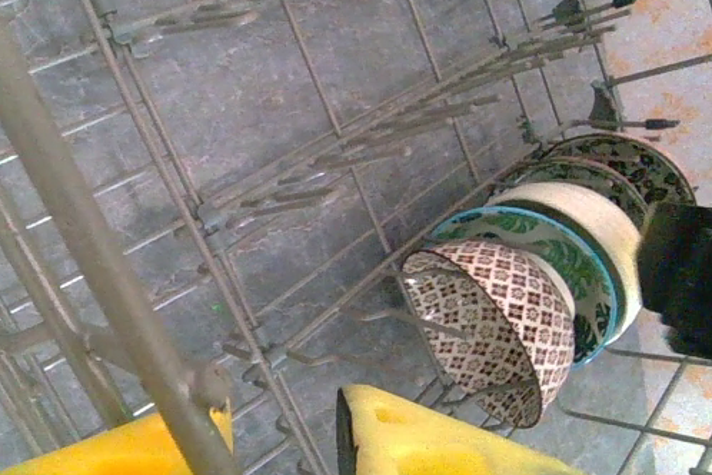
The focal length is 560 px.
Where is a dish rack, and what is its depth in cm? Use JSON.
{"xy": [265, 249], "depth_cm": 35.4}
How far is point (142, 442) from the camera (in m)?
0.07
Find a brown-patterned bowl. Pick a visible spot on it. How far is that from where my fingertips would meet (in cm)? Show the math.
Where the fingertips would meet: pixel (289, 417), depth ≈ 9.4 cm
Brown-patterned bowl: pixel (528, 315), depth ≈ 29.3 cm
Ahead = object depth − fingertip depth = 29.3 − 9.4 = 19.9 cm
Right of the fingertips ≈ 12.8 cm
Down from the fingertips ≈ 2.1 cm
Distance = √(ahead² + right² + down²) = √(19.9² + 12.8² + 2.1²) = 23.8 cm
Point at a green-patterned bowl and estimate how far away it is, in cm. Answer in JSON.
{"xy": [519, 228], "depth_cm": 33.2}
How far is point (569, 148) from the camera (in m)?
0.42
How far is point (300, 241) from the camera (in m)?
0.37
